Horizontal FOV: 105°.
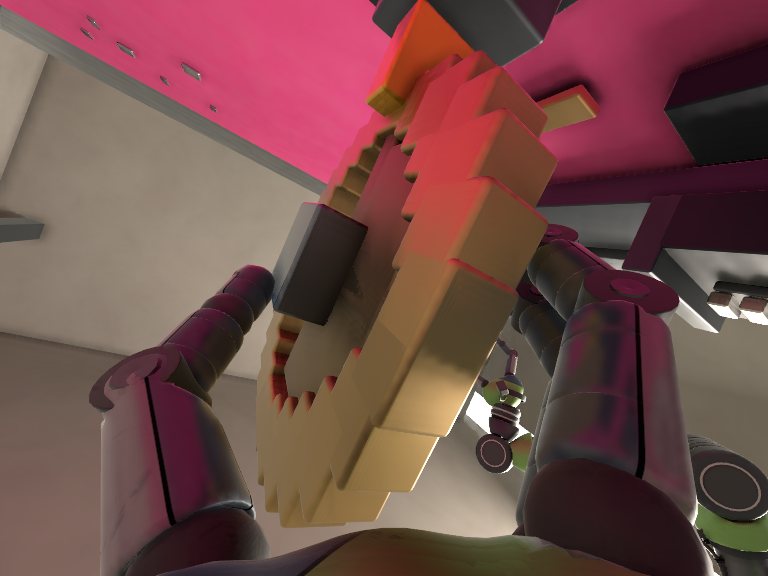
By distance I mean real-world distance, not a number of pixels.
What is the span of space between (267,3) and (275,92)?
15.9 cm

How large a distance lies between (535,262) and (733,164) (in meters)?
0.240

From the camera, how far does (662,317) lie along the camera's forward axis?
6.0 cm

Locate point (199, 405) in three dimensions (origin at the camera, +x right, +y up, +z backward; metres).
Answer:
(-0.044, -0.028, -0.070)

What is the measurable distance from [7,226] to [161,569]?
5.502ft

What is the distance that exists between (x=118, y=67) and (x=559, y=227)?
0.839 m

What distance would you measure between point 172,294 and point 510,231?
1792 millimetres

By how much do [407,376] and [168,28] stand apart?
0.505m

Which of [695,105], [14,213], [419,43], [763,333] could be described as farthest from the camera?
[763,333]

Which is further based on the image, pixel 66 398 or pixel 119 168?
pixel 119 168

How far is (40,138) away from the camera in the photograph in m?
1.186

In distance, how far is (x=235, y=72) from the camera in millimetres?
385

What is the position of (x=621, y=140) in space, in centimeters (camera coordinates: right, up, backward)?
(18.4, 11.4, -22.8)

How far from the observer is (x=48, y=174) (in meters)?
1.216

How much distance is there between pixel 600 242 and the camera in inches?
13.98

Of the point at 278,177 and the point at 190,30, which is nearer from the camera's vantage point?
the point at 190,30

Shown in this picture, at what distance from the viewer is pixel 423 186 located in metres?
0.079

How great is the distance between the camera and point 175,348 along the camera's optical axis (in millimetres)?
82

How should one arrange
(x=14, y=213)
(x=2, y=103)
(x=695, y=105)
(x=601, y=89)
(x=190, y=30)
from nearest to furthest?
(x=695, y=105)
(x=601, y=89)
(x=190, y=30)
(x=2, y=103)
(x=14, y=213)

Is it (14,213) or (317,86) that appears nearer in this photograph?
(317,86)

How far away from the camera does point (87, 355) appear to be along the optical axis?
1.337 m

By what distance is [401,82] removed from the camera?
11.4 centimetres

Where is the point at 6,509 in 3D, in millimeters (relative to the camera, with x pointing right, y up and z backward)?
(-893, -524, -696)
